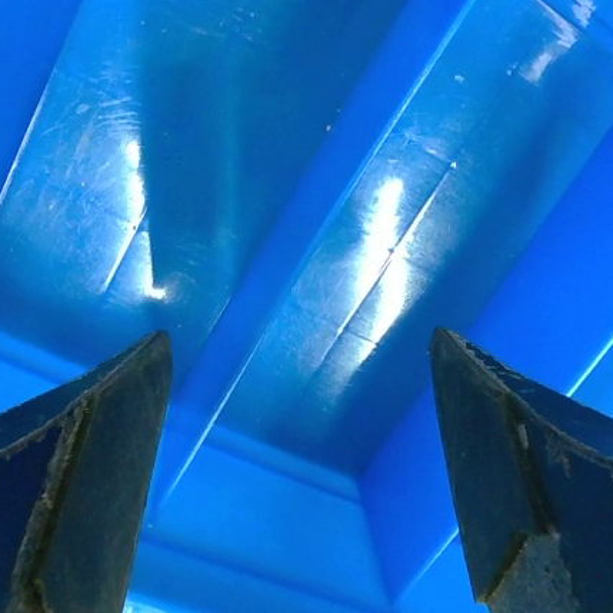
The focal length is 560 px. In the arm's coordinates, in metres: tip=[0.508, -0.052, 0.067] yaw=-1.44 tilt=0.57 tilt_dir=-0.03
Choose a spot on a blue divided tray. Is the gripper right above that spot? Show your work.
Blue divided tray: pixel (296, 149)
Where the gripper would land: (287, 282)
Gap right in the image ≈ 0.004 m
Gap up in the image ≈ 0.045 m
Image right, in the arm's axes = (cos(yaw), sin(yaw)) = (cos(-1.44), sin(-1.44)) = (0.130, -0.991)
Image up, in the arm's axes = (-sin(yaw), cos(yaw)) = (0.991, 0.130)
Move = gap right * image right + gap up * image up = 0.004 * (0.130, -0.991) + 0.045 * (0.991, 0.130) = (0.045, 0.002) m
Target = tip + move = (0.508, -0.052) + (0.045, 0.002) = (0.553, -0.050) m
Length of the move = sqrt(0.045^2 + 0.002^2) = 0.045 m
Lined up (within 0.02 m)? 0.045 >= 0.02, so no
